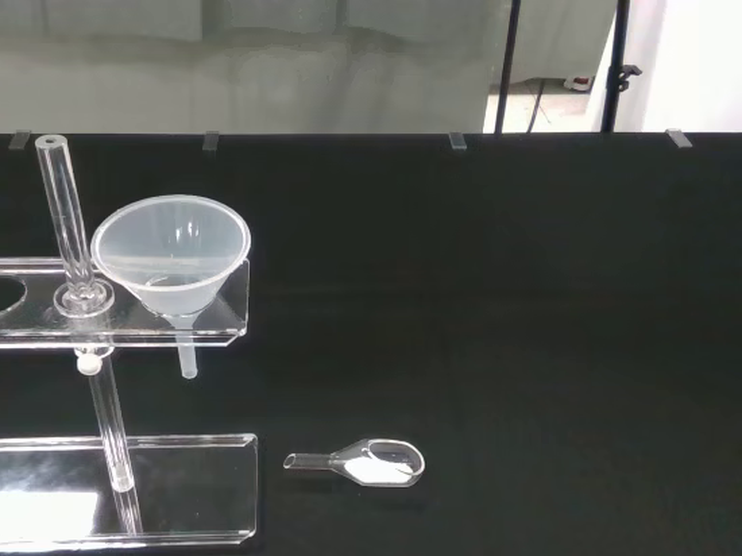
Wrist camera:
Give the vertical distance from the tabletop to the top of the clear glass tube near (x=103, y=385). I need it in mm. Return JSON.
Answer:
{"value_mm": 125}
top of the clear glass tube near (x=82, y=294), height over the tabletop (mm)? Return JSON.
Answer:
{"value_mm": 280}
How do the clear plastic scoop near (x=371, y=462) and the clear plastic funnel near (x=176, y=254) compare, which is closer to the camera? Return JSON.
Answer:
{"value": "clear plastic funnel"}
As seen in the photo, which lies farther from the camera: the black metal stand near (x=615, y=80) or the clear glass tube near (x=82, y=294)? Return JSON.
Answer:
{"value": "black metal stand"}
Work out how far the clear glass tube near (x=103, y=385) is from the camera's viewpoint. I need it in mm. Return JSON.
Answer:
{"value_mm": 537}
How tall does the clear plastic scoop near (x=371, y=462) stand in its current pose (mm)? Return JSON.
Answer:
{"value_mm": 23}
